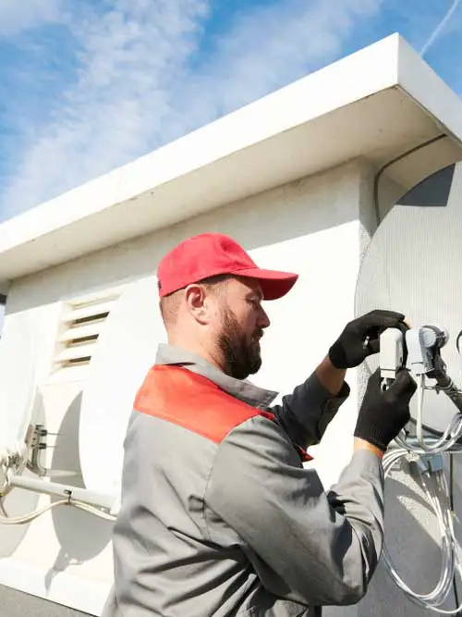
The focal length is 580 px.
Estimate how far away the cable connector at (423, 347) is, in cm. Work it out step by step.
Opposite edges: (426, 325), (426, 375)
Real span: about 13.1 cm
Apparent span = 375 - 325 = 50 px
Distance = focal length * real span / apparent span = 580 * 13.1 / 50 = 152.0 cm
